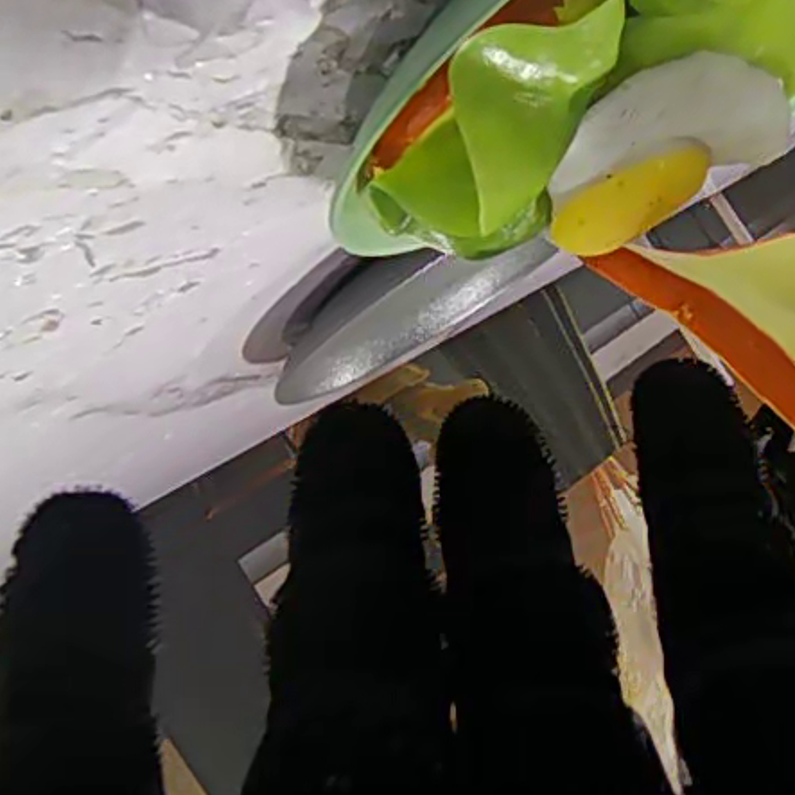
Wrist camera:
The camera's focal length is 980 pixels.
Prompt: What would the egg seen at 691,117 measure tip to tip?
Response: 0.060 metres

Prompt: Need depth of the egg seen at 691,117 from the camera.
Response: 0.225 metres

